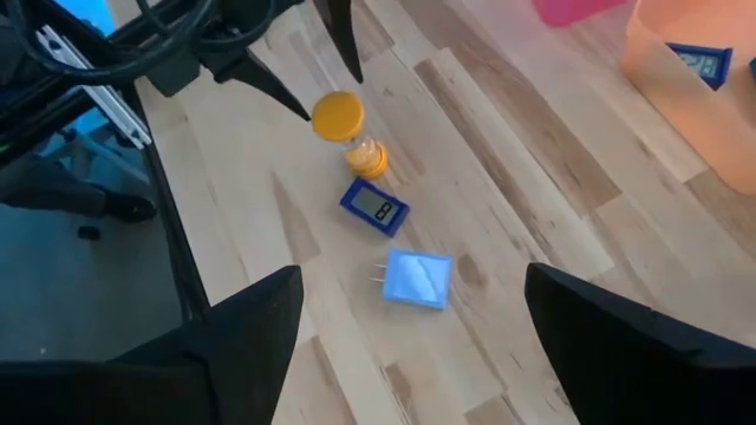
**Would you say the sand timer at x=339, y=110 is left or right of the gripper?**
Left for the sand timer at x=339, y=110.

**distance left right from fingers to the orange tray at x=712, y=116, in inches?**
9.8 inches to the right, more or less.

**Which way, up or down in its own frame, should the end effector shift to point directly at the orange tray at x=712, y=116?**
It's up.

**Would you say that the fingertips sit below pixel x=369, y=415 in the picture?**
No.

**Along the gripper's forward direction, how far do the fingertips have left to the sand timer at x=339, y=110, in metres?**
Around 0.226 metres to go.

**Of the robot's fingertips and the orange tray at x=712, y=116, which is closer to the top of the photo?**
The orange tray at x=712, y=116 is closer to the top edge than the robot's fingertips.

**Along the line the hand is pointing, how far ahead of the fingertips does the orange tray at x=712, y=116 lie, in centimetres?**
21.1 centimetres more.

